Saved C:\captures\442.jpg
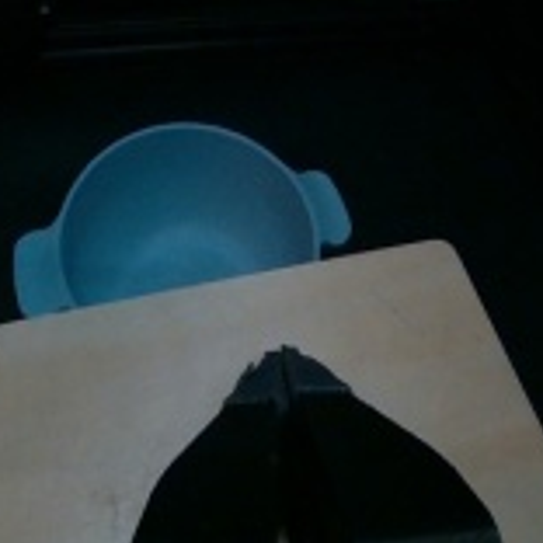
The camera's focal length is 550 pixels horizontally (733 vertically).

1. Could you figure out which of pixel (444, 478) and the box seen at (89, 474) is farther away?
The box seen at (89, 474), by depth.
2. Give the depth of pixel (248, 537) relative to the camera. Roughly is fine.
It's roughly 0.07 meters from the lens.
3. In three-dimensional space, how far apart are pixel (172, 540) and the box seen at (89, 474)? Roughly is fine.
Roughly 0.07 meters in a straight line.
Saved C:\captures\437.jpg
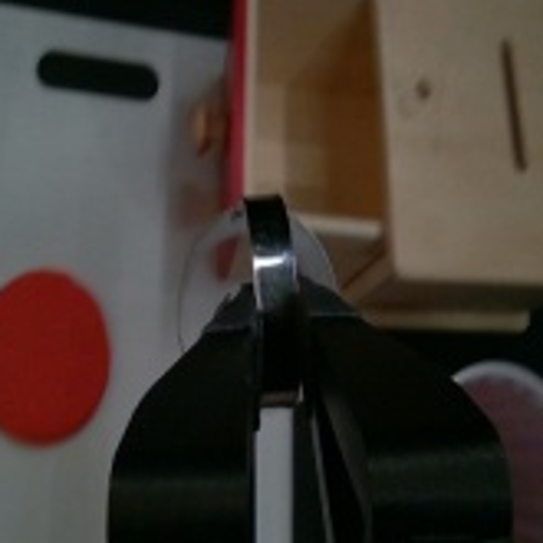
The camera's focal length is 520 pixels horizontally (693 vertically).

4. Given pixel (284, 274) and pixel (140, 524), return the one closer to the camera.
That's pixel (140, 524).
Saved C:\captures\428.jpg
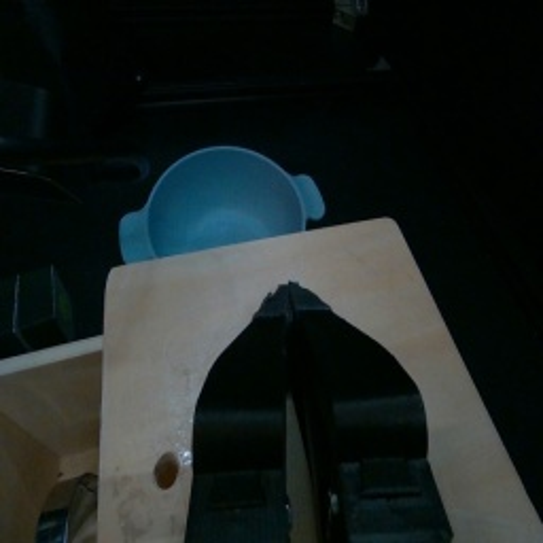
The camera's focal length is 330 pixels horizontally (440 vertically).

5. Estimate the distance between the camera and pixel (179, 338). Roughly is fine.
About 0.14 meters.
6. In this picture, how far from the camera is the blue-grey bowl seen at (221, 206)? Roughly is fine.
Depth: 0.30 meters.
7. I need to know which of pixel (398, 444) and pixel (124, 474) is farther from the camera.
That's pixel (124, 474).
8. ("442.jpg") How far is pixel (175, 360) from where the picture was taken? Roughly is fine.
Looks like 0.15 meters.
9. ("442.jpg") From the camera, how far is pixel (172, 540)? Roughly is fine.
Pixel (172, 540) sits about 0.07 meters away.
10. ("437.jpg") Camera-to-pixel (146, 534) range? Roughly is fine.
Approximately 0.07 meters.
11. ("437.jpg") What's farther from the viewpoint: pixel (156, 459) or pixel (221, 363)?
I think pixel (221, 363).
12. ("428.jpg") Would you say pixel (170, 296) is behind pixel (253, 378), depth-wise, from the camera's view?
yes
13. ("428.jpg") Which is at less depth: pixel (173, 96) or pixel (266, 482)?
Pixel (266, 482) is nearer the lens.
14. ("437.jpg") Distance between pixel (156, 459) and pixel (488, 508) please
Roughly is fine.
They're about 0.05 meters apart.
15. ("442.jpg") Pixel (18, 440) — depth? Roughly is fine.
Estimated at 0.13 meters.
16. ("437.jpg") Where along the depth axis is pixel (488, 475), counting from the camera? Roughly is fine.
0.07 meters or so.
